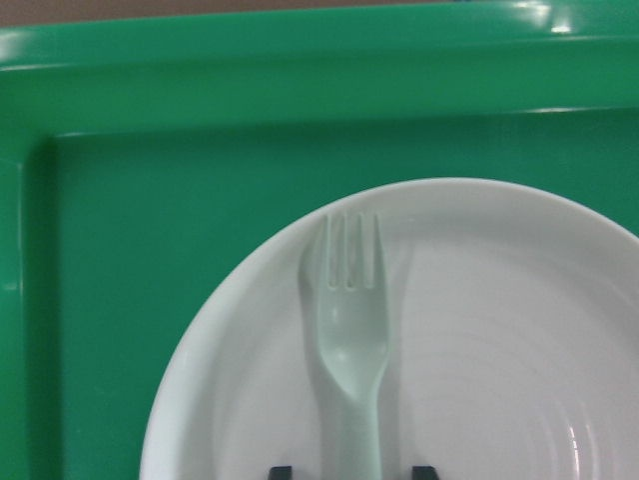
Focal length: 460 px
* **estimated depth of point (3,178):** 0.154 m.
* **point (526,306) depth:** 0.154 m.
* **direct distance point (3,178)–point (319,160):** 0.106 m.
* **depth of point (51,326):** 0.157 m.
* **point (557,272) camera range:** 0.153 m.
* **direct distance point (444,256)–point (51,326):** 0.135 m.
* **point (319,160) camera range:** 0.163 m.
